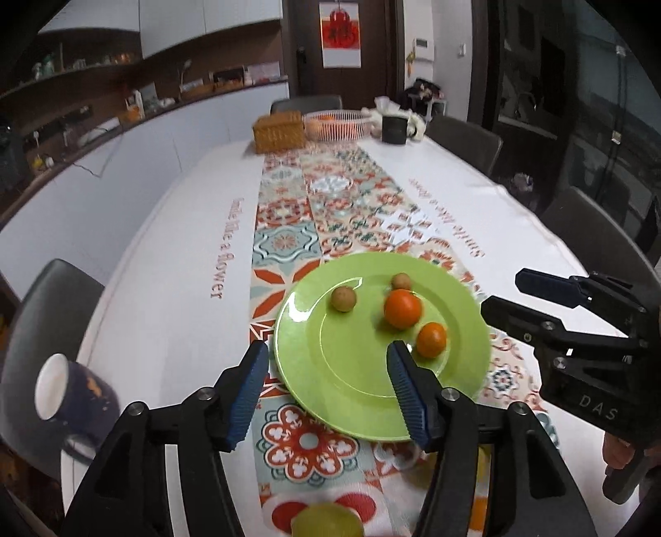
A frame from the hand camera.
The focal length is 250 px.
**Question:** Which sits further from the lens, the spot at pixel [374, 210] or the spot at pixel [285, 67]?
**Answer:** spot at pixel [285, 67]

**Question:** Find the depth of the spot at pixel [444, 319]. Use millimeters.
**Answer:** 252

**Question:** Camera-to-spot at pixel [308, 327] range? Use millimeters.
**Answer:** 249

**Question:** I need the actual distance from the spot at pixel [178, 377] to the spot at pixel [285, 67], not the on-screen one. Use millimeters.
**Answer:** 2086

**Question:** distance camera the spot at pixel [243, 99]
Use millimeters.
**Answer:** 1335

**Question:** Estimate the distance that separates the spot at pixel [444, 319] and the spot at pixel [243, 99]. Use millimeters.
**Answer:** 1810

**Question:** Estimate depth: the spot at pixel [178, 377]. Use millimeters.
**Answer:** 223

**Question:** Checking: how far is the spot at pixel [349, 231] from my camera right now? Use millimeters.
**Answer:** 382

